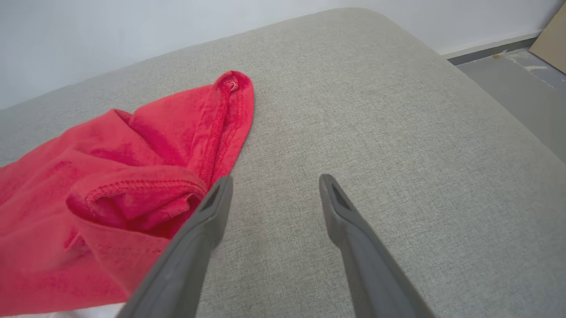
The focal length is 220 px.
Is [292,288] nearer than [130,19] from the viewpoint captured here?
Yes

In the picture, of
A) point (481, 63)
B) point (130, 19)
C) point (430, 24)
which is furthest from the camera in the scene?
point (481, 63)

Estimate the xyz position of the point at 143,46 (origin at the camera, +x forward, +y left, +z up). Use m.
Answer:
(0.465, 0.309, 0.286)

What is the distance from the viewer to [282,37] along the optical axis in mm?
316

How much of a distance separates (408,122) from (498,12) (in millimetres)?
757

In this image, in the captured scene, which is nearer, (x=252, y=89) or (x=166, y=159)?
(x=166, y=159)

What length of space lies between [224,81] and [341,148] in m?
0.135

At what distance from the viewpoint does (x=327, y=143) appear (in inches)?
7.84

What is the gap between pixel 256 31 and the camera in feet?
1.137

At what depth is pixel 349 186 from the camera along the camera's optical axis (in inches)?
6.99

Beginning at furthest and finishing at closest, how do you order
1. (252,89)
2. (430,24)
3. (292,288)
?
1. (430,24)
2. (252,89)
3. (292,288)

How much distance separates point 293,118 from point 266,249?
0.422 feet

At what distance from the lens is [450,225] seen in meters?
0.159

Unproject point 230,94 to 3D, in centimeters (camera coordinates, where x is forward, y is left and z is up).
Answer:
(22.2, 5.5, 8.4)

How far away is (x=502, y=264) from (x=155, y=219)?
246 mm

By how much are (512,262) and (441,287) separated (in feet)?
0.190

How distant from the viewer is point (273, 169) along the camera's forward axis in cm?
18.9

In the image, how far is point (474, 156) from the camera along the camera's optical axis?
185mm

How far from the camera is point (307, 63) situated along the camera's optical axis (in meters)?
0.268

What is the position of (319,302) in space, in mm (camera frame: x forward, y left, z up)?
(143, -24, -85)

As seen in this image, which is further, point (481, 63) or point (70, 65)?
point (481, 63)

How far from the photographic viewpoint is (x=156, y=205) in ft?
0.479

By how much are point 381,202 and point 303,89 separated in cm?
14.8
